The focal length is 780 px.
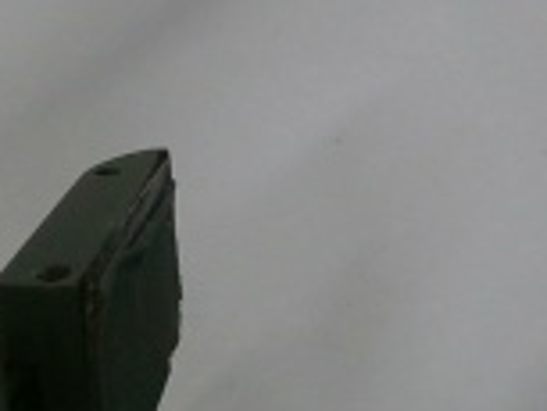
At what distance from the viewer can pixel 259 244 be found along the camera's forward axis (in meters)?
0.17

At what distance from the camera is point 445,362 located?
0.531 ft

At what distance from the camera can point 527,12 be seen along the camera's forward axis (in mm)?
195

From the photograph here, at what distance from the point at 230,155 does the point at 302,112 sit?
0.02 meters

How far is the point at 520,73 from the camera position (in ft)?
0.62

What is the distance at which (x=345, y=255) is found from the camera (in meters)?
0.17

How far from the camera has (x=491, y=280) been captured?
6.65 inches

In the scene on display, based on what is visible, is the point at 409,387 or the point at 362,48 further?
the point at 362,48

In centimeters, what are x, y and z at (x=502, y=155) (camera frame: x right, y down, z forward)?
(5.4, -1.2, 18.0)

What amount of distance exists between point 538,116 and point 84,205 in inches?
5.03

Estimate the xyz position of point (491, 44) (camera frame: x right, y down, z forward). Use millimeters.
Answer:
(55, -40, 191)

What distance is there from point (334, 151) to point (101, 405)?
110 millimetres

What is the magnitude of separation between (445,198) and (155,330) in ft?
0.32

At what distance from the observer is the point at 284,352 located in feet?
0.53

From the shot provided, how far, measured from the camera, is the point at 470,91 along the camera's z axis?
0.610 ft

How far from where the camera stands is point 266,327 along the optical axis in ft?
0.54

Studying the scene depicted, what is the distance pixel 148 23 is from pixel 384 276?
0.08 m

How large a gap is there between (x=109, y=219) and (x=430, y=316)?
9.6cm

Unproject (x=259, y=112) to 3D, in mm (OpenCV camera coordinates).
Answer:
(-3, -21, 181)
